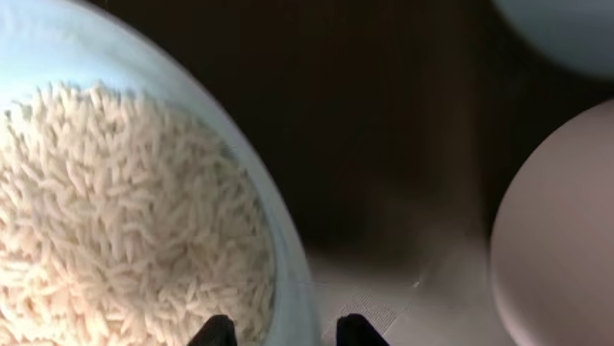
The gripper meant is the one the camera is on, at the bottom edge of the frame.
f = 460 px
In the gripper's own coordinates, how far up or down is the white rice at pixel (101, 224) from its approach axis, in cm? You need 1.2 cm up.
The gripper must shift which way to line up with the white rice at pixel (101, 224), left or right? I'm going with left.
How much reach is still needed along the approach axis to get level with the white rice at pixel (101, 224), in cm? Around 2.5 cm to go.
